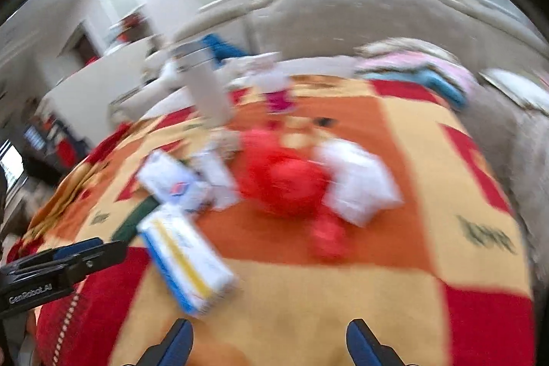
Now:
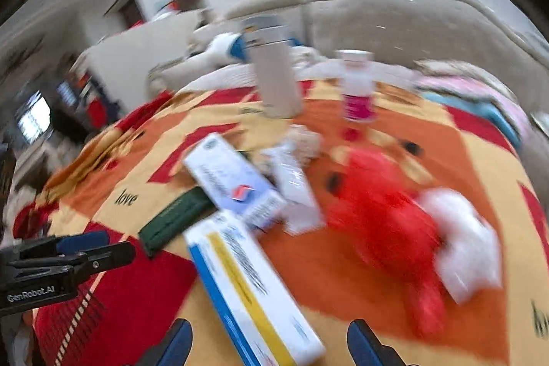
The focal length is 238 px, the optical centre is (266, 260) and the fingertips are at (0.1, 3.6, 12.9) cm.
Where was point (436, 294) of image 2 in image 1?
[333, 223]
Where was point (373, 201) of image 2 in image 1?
[260, 165]
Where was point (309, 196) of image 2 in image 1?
[228, 179]
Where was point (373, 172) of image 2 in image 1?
[260, 145]
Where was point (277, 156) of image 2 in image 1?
[203, 155]
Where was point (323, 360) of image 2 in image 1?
[243, 293]
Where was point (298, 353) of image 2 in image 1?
[213, 282]
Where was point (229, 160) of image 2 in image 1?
[169, 167]
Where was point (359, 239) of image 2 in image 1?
[261, 198]
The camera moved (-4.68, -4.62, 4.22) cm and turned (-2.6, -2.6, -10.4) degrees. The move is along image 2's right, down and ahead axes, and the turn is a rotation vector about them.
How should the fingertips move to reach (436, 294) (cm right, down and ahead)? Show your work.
Same point in image 1: (333, 223)
Lens distortion: too large to triangulate
Estimated depth ≈ 12.0 cm
Right of the camera ≈ 10.7 cm
Down from the camera ≈ 2.1 cm
From the fingertips = (right, down, depth) - fingertips = (10.7, 2.1, 12.0) - (0.1, 3.6, 12.9) = (10.6, -1.5, -0.9) cm
Is that point where the fingertips would close? no
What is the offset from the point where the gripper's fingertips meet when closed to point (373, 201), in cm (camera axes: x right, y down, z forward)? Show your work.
Same point in image 1: (260, 165)
Lens distortion: too large to triangulate
Estimated depth ≈ 12.9 cm
Right of the camera ≈ 6.4 cm
Down from the camera ≈ -3.6 cm
From the fingertips = (right, down, depth) - fingertips = (6.4, -3.6, 12.9) - (0.1, 3.6, 12.9) = (6.3, -7.2, 0.0) cm
Is that point where the fingertips would close? no
